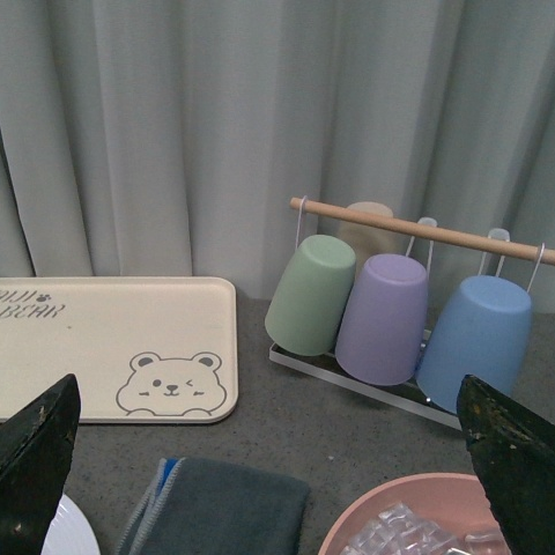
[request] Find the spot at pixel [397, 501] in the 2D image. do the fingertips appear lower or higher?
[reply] higher
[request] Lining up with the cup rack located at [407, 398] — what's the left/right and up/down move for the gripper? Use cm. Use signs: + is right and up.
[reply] (18.2, -26.8)
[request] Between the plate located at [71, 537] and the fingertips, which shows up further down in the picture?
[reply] the plate located at [71, 537]
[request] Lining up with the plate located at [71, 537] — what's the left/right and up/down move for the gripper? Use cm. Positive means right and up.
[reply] (-11.8, -25.9)
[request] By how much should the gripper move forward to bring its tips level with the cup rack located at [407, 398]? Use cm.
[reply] 27.3
